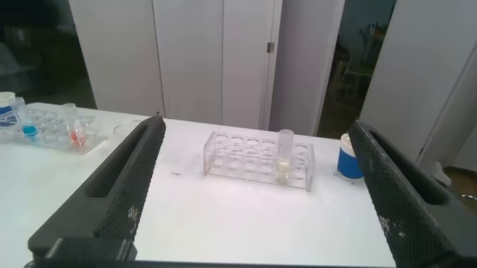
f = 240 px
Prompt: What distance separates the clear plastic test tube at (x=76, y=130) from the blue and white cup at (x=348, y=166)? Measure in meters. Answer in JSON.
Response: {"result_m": 0.647}

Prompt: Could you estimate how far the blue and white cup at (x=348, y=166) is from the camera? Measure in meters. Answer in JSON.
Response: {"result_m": 0.529}

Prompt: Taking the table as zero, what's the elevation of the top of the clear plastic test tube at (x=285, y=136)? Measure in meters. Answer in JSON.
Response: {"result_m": 0.117}

